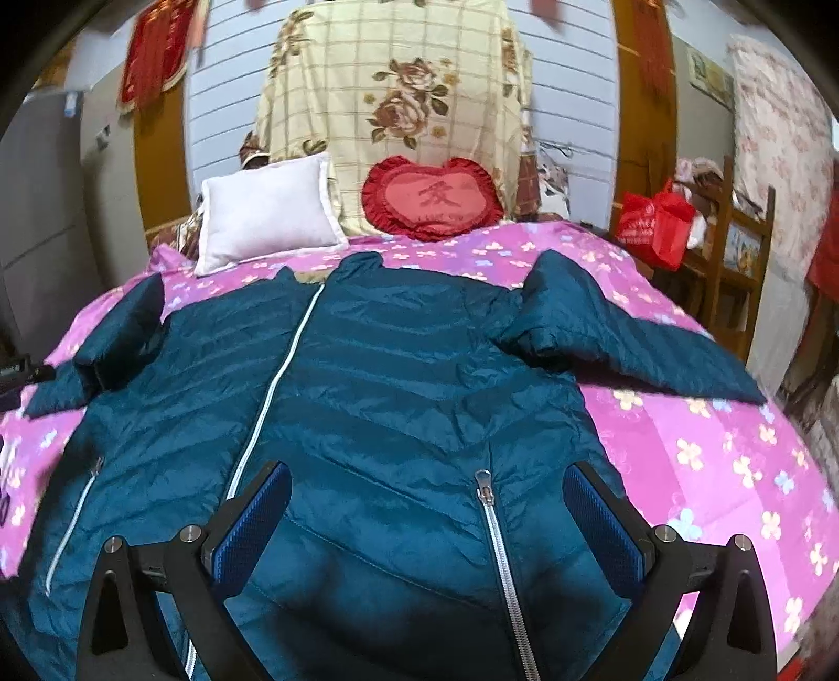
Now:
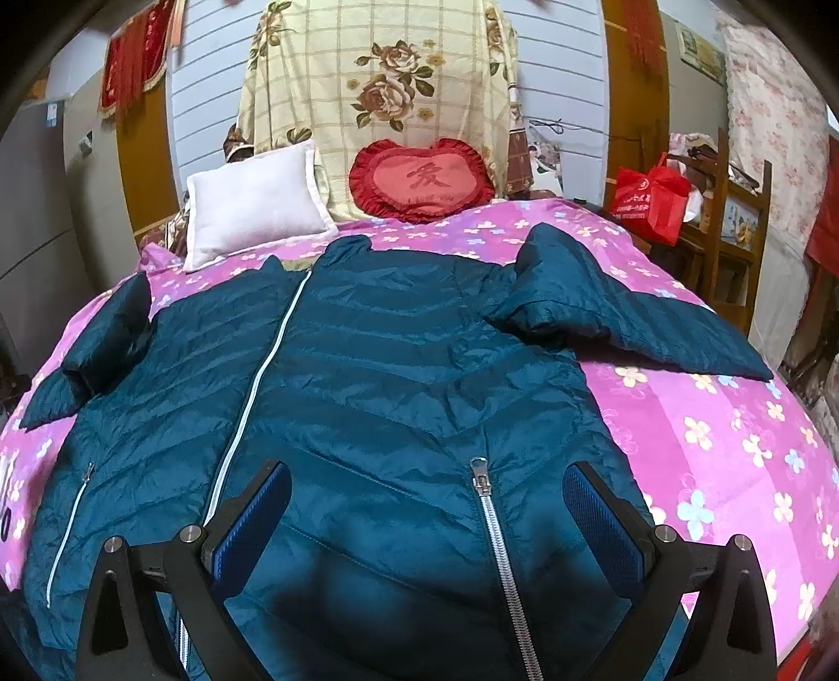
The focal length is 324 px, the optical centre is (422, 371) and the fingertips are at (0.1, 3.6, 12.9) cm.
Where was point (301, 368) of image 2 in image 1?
[315, 379]
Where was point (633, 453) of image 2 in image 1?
[627, 472]
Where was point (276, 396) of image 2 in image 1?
[291, 404]
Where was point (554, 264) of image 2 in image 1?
[559, 292]
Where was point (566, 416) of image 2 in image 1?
[565, 435]
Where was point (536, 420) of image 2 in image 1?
[537, 438]
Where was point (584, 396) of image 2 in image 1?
[583, 417]
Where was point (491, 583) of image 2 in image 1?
[493, 585]
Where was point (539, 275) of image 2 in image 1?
[544, 301]
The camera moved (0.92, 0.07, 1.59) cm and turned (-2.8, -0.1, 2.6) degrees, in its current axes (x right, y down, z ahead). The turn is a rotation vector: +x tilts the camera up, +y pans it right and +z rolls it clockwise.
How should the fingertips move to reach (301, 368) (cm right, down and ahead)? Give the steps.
Match in image 1: (315, 379)
Lens distortion: too large to triangulate
Depth: about 27.5 cm
Right of the camera: about -10.8 cm
Down from the camera: about -0.3 cm
Offset = (right, down, depth) - fingertips = (-10.8, -0.3, 27.5) - (0.1, 3.6, 12.9) = (-10.9, -3.9, 14.6) cm
Between the fingers? no
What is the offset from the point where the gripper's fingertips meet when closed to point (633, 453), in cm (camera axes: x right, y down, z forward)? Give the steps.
Match in image 1: (627, 472)
Lens distortion: too large to triangulate
Depth: about 21.0 cm
Right of the camera: about 16.6 cm
Down from the camera: about 6.4 cm
Offset = (right, down, depth) - fingertips = (16.6, 6.4, 21.0) - (0.1, 3.6, 12.9) = (16.5, 2.8, 8.1) cm
Between the fingers? no
